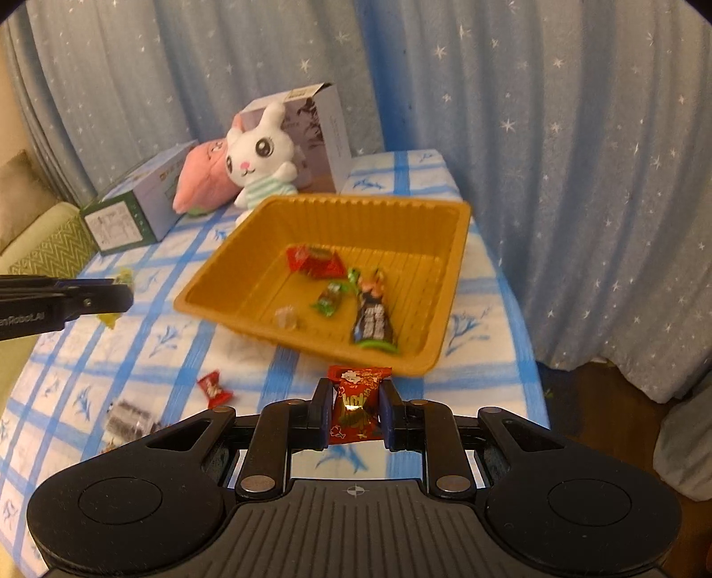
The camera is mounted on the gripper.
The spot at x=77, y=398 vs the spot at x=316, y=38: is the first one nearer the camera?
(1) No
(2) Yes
(2)
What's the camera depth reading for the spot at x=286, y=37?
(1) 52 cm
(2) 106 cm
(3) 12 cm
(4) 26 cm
(1)
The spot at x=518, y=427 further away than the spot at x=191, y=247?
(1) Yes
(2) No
(2)
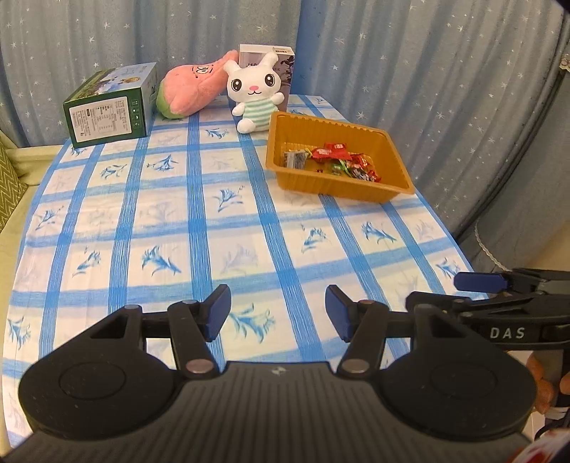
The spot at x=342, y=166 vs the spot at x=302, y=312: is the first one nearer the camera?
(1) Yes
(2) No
(2)
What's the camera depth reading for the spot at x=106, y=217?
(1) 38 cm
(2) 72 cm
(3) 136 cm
(1)
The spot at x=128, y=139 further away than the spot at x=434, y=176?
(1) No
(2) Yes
(1)
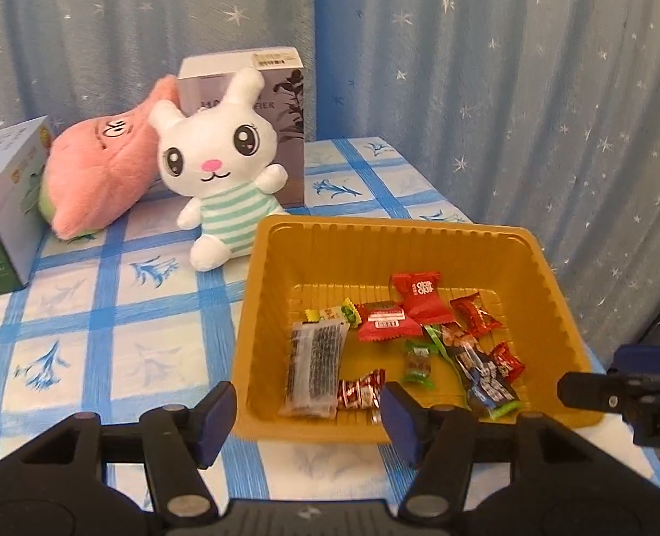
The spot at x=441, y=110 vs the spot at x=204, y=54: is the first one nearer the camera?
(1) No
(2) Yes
(1)
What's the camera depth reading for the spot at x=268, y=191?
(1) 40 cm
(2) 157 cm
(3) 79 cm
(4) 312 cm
(1)
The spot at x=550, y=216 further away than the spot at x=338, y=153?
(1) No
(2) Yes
(2)
